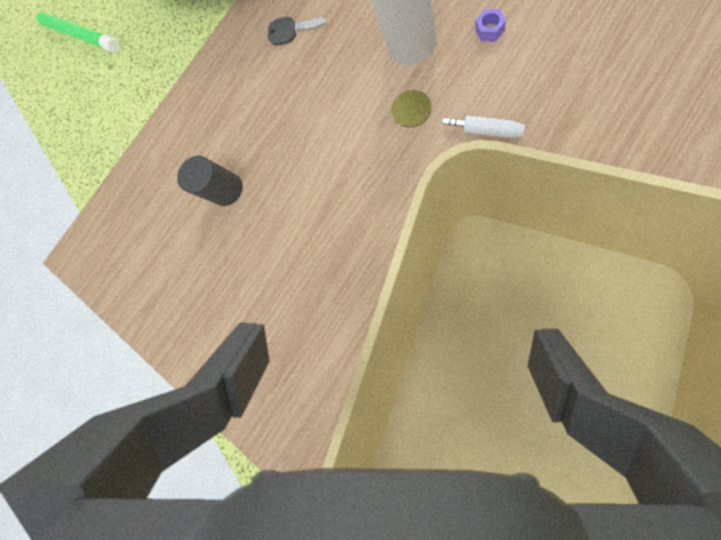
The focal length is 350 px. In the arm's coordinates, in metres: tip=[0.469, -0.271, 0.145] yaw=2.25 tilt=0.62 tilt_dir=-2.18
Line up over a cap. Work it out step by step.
Cap: at (209, 180)
Going straight down, the gripper lands at: (433, 328)
Gap right in the image ≈ -0.129 m
Gap up in the image ≈ 0.079 m
Image right, in the arm's axes = (cos(yaw), sin(yaw)) = (cos(2.25), sin(2.25)) = (-0.628, 0.778)
Image up, in the arm's axes = (-sin(yaw), cos(yaw)) = (-0.778, -0.628)
Move = gap right × image right + gap up × image up = -0.129 × (-0.628, 0.778) + 0.079 × (-0.778, -0.628) = (0.020, -0.150) m
New position = tip + move = (0.469, -0.271) + (0.020, -0.150) = (0.489, -0.421) m
Distance to move = √(0.020² + (-0.150)²) = 0.151 m
Lined up to begin with (within 0.02 m)? 0.151 ≥ 0.02, so no
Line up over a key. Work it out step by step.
Key: at (288, 30)
Going straight down, the gripper lands at: (433, 328)
Gap right in the image ≈ -0.105 m
Gap up in the image ≈ 0.201 m
Image right, in the arm's axes = (cos(yaw), sin(yaw)) = (cos(2.25), sin(2.25)) = (-0.628, 0.778)
Image up, in the arm's axes = (-sin(yaw), cos(yaw)) = (-0.778, -0.628)
Move = gap right × image right + gap up × image up = -0.105 × (-0.628, 0.778) + 0.201 × (-0.778, -0.628) = (-0.090, -0.208) m
New position = tip + move = (0.469, -0.271) + (-0.090, -0.208) = (0.379, -0.479) m
Distance to move = √((-0.090)² + (-0.208)²) = 0.227 m
Lined up to begin with (within 0.02 m)? 0.227 ≥ 0.02, so no
